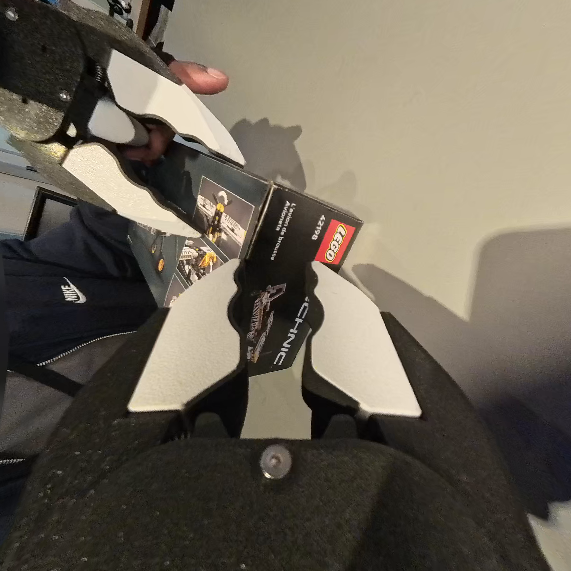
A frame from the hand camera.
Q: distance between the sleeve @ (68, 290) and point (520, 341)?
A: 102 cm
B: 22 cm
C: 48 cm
C: 48 cm
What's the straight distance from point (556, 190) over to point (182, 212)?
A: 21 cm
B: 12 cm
A: 21 cm
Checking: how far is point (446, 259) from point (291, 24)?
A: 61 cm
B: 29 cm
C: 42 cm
B: 29 cm
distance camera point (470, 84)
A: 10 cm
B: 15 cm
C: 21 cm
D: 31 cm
B: 15 cm
